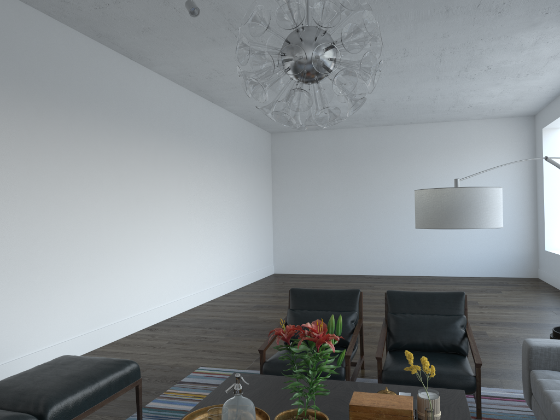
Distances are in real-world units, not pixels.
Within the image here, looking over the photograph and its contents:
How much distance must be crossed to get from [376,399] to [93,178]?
3883 millimetres

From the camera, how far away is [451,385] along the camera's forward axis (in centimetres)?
311

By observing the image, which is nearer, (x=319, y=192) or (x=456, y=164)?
(x=456, y=164)

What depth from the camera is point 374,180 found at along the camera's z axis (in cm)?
1052

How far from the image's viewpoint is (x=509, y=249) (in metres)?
9.78

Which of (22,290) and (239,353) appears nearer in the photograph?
(22,290)

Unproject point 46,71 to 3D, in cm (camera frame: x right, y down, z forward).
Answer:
(-213, -126, 443)

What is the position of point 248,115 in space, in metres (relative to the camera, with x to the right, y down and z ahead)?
(-0.60, -1.77, 9.07)

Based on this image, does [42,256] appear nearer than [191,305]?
Yes

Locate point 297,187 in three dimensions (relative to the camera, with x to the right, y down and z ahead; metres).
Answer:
(0.39, -0.50, 11.00)

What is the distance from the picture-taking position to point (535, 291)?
806cm

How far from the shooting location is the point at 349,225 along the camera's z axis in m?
10.7

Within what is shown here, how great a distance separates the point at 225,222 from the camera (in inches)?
332

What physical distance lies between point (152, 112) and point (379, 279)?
227 inches

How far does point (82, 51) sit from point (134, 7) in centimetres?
93

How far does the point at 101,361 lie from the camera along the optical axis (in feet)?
9.73

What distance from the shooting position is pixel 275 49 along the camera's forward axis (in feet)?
5.95

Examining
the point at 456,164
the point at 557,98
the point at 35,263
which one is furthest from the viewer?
the point at 456,164

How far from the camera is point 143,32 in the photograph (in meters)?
4.92

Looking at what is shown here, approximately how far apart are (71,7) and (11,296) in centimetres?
255

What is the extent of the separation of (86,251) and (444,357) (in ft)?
11.5

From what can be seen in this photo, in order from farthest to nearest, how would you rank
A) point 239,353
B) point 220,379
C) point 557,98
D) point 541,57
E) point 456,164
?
point 456,164, point 557,98, point 541,57, point 239,353, point 220,379

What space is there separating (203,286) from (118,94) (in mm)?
3281
